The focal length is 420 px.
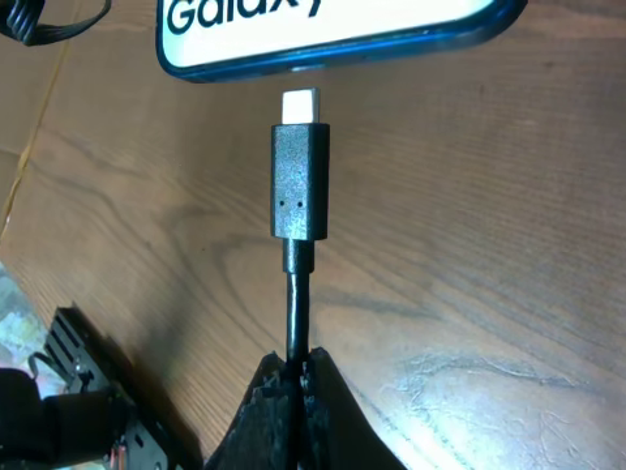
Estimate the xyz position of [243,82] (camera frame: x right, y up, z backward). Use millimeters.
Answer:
(-70, 152, -419)

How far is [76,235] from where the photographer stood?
1.875ft

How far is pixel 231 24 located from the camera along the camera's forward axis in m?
0.085

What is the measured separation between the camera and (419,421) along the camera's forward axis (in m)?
0.257

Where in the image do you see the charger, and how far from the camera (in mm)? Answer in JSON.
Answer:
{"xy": [299, 183], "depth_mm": 89}

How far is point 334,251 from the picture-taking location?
0.316 metres

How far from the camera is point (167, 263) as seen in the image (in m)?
0.436

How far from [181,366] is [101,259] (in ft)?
0.708

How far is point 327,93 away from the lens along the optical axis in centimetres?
35.1

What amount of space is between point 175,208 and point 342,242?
0.216 m

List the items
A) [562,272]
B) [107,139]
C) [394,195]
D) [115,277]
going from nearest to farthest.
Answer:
[562,272] → [394,195] → [115,277] → [107,139]

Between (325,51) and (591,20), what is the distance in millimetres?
246

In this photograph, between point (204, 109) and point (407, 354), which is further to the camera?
point (204, 109)

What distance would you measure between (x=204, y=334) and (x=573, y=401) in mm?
281

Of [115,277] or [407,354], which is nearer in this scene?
[407,354]

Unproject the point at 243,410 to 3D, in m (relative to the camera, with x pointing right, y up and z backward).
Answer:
(-0.012, -0.030, -0.072)

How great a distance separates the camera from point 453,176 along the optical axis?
27.5cm

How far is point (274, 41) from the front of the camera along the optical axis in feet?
0.262
